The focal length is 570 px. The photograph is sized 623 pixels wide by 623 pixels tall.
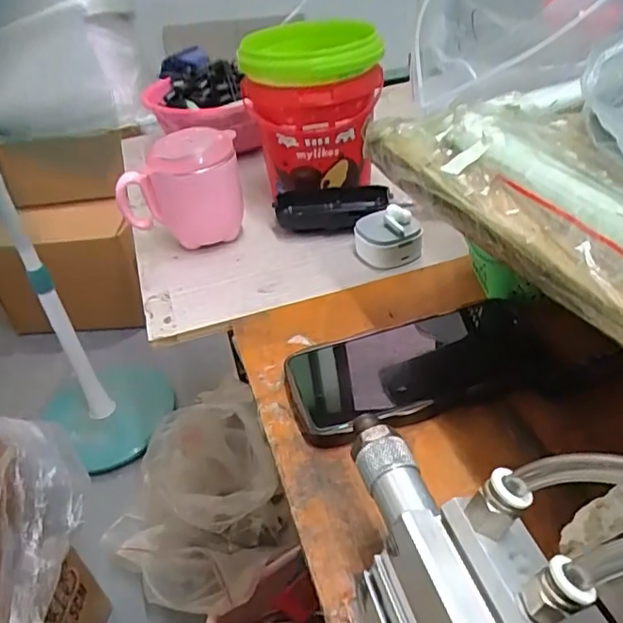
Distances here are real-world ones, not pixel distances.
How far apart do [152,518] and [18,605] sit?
385 mm

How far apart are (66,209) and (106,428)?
0.69 metres

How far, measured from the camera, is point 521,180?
0.26 metres

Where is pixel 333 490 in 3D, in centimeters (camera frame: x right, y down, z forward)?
(1.2, 9.9, 31.4)

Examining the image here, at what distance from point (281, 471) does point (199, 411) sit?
0.68 metres

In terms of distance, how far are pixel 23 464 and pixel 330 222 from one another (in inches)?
19.32

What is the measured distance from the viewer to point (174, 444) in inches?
41.26

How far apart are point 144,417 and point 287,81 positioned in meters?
1.04

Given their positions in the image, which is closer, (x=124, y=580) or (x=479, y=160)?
(x=479, y=160)

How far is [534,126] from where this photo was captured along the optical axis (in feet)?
1.02

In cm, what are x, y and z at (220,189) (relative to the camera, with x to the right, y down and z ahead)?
(-8.4, -11.2, 52.2)

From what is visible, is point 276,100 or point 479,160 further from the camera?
point 276,100

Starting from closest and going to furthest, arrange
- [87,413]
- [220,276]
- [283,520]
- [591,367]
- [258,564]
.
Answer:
[591,367] < [220,276] < [258,564] < [283,520] < [87,413]

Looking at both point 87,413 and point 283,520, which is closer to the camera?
point 283,520

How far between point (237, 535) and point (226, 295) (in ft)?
2.36

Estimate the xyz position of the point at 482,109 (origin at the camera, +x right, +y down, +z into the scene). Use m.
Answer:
(0.097, -0.115, 0.323)

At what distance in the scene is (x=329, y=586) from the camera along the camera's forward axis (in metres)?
0.27

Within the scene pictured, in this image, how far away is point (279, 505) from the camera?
1.07m

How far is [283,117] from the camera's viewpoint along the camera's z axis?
0.52 meters

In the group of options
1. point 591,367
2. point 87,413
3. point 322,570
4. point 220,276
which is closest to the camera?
point 322,570

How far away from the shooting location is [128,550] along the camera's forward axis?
98.2 cm

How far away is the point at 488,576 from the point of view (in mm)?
177

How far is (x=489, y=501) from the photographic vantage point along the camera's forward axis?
0.603 feet
